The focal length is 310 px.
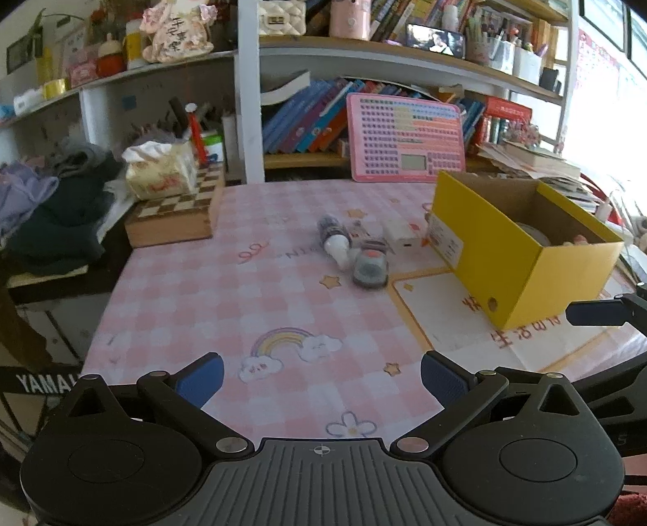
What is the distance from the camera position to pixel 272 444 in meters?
0.058

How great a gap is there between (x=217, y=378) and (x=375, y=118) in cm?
67.5

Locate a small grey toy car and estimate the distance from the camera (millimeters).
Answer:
(369,265), 353 millimeters

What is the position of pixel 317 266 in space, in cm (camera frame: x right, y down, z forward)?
(-0.7, 0.5, 40.3)

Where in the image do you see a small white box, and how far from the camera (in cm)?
[400, 236], 42.6 cm

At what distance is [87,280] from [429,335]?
0.478 m

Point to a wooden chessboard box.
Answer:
[173, 214]

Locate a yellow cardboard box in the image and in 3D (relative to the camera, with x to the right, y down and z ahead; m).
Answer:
[516, 259], at (0.201, -0.006, 0.277)

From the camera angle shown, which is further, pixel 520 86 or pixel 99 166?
pixel 520 86

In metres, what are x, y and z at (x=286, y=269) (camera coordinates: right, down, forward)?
(-0.047, 0.008, 0.396)

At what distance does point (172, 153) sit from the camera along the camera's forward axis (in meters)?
0.467

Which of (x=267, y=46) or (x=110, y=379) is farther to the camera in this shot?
(x=267, y=46)

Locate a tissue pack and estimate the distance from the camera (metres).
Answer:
[161,174], 0.438 metres

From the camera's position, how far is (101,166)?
0.463m

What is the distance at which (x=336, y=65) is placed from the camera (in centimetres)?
74.2

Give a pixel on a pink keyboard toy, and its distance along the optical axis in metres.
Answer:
(407, 139), 0.677 metres

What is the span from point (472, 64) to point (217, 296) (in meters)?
0.763

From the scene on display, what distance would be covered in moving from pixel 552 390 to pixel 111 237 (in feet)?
1.801

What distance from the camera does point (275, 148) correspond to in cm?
70.3

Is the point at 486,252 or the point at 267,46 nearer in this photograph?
the point at 486,252

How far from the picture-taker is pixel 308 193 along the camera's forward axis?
0.611 metres

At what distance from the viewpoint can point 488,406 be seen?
0.232ft

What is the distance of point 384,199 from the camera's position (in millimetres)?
601
